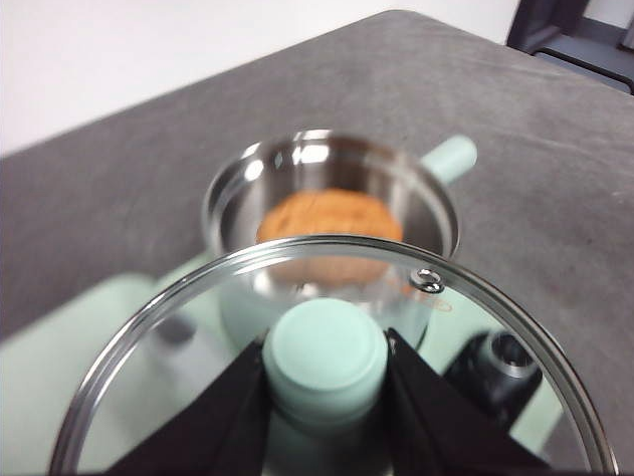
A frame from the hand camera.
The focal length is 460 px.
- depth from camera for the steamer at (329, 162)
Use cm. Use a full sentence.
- In camera coordinates, the steamer at (329, 162) has a depth of 33.9 cm.
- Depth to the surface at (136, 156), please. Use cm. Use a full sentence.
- The camera sees the surface at (136, 156) at a depth of 53.0 cm.
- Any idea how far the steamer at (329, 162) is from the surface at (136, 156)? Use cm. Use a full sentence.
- From the steamer at (329, 162) to the surface at (136, 156) it is 29.1 cm.
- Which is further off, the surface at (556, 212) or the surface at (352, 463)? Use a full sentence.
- Depth comparison of the surface at (556, 212) and the surface at (352, 463): the farther is the surface at (556, 212).
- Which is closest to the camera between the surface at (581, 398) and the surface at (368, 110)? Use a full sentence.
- From the camera's viewpoint, the closer of the surface at (581, 398) and the surface at (368, 110) is the surface at (581, 398).
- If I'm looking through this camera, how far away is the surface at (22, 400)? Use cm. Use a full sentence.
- The range from the camera to the surface at (22, 400) is 24.4 cm.
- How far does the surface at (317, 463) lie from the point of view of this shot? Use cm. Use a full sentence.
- Seen from the camera, the surface at (317, 463) lies at a depth of 10.7 cm.
